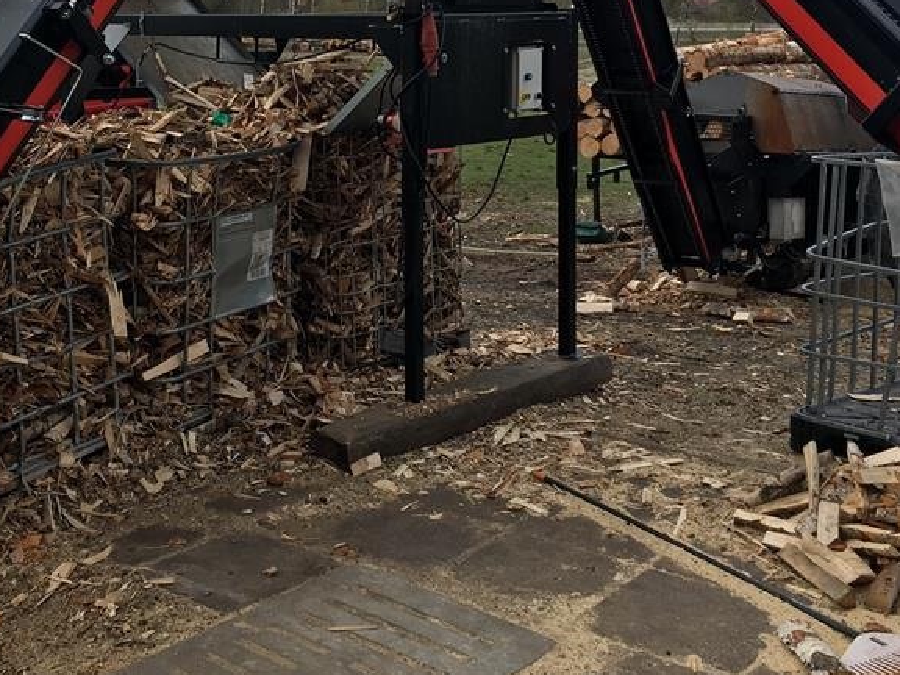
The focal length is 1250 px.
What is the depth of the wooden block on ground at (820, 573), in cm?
480.1
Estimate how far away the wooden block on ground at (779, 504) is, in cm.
539.5
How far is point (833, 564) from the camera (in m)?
4.770
